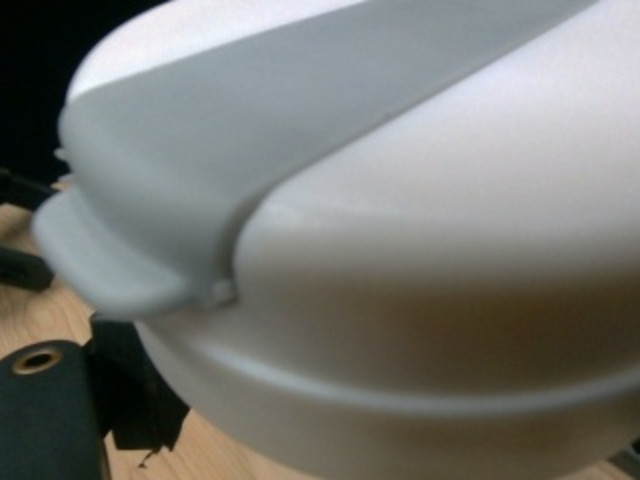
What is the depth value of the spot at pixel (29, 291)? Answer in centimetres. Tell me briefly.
Depth: 30.3 centimeters.
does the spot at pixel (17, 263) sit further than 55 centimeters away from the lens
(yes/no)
No
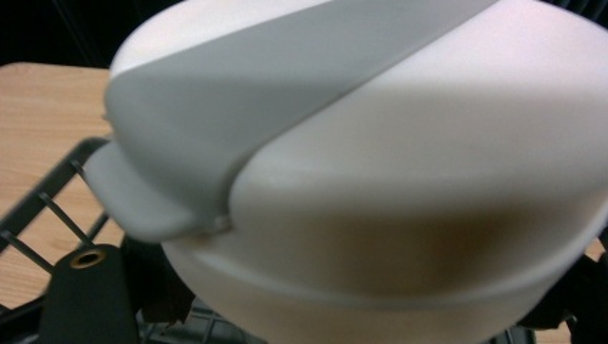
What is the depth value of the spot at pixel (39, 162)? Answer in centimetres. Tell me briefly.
Depth: 28.9 centimeters.
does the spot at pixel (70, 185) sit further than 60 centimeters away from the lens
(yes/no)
No
